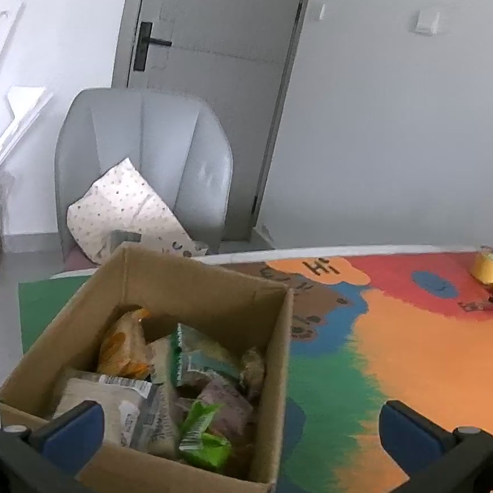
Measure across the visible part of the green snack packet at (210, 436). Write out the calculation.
Physical size ≈ 2.7 cm
Edge pixels: (181, 432), (227, 439)
Size in the image = sqrt((227 - 181)^2 + (439 - 432)^2) = 47 px
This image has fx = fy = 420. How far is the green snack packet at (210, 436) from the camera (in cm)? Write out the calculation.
Distance = focal length * physical size / size in the image = 420 * 2.7 / 47 = 24.1 cm
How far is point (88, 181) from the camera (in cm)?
97.0
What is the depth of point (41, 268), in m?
1.776
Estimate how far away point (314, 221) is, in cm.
193.3
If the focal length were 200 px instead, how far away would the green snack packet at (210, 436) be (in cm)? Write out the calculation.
Distance = focal length * physical size / size in the image = 200 * 2.7 / 47 = 11.5 cm
